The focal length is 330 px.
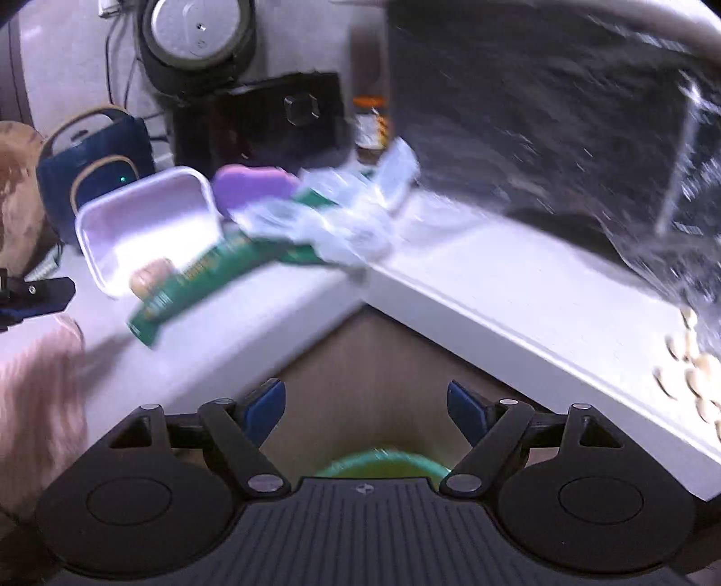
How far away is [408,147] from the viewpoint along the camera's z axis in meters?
0.398

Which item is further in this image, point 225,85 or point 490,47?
point 225,85

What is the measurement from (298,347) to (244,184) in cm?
22.4

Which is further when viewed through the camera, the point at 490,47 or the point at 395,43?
the point at 395,43

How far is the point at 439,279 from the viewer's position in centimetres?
31.1

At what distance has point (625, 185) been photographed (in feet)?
0.758

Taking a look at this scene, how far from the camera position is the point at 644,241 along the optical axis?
0.240 m

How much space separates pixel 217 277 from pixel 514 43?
366 mm

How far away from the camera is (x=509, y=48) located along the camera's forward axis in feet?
0.759

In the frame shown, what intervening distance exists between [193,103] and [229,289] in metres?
0.294

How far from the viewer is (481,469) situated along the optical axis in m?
0.060

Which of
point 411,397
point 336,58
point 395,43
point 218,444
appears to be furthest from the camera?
point 336,58

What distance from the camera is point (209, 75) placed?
517mm

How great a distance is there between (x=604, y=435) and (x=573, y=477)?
0.092ft

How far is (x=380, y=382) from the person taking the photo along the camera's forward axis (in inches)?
18.03

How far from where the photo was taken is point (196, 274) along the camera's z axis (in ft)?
0.950

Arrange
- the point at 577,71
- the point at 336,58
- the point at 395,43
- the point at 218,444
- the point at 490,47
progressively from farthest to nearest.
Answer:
the point at 336,58 → the point at 395,43 → the point at 490,47 → the point at 577,71 → the point at 218,444

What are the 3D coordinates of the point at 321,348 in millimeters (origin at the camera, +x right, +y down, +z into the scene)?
(-48, 49, 368)

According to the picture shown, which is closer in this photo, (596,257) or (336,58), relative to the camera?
(596,257)

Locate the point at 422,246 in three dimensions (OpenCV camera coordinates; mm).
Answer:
(61, -61, 350)

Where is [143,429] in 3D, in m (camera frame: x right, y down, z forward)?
(-0.061, 0.035, 0.074)

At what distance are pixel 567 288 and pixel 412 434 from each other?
31.6 cm

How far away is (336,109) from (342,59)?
0.181m
